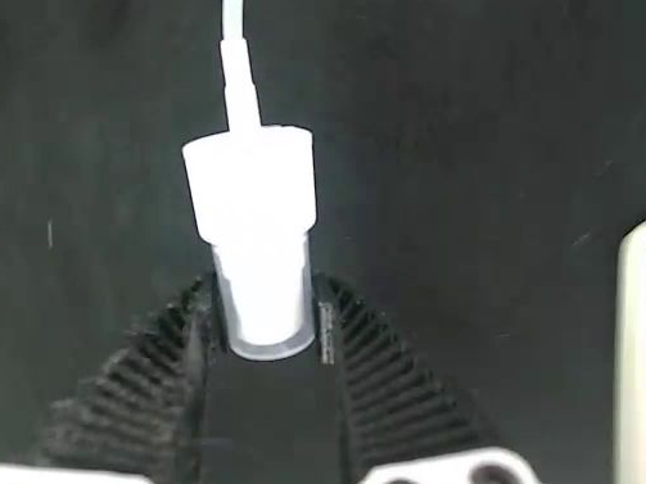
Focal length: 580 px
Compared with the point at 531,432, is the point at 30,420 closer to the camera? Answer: yes
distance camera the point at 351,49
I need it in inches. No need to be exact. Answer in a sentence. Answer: By my estimate, the point at 351,49 is 7 inches from the camera.
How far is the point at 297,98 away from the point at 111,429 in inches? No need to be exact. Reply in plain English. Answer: Straight-line distance, the point at 297,98 to the point at 111,429: 4 inches.
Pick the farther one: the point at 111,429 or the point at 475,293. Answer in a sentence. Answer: Of the two, the point at 111,429 and the point at 475,293, the farther is the point at 475,293.
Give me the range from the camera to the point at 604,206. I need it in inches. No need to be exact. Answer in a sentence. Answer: From the lens, the point at 604,206 is about 8 inches away.
